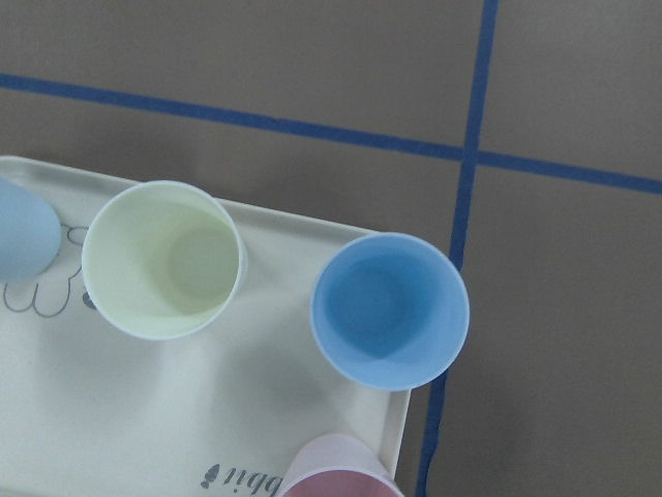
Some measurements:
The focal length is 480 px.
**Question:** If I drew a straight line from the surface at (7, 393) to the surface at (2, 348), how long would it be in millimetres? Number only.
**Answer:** 29

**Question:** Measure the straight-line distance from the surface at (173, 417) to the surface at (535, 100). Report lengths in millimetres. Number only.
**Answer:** 317

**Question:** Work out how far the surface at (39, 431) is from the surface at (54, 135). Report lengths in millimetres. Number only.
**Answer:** 192

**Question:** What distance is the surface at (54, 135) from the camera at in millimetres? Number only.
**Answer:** 318

